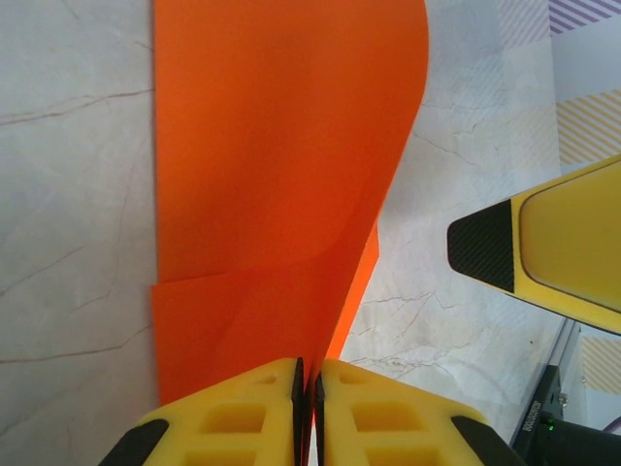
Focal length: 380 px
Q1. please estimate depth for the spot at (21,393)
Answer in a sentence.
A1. Its depth is about 0.072 m.

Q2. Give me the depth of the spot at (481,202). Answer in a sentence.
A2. It's 0.263 m away.

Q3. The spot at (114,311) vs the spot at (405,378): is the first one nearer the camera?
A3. Yes

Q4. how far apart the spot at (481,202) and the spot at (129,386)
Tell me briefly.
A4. 0.247 m

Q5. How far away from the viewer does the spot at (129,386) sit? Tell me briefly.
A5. Close to 0.087 m.

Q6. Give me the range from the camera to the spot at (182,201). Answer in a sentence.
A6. That's 0.098 m.

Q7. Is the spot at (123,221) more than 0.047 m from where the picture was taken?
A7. Yes

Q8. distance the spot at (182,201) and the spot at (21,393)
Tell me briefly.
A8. Straight line: 0.052 m.

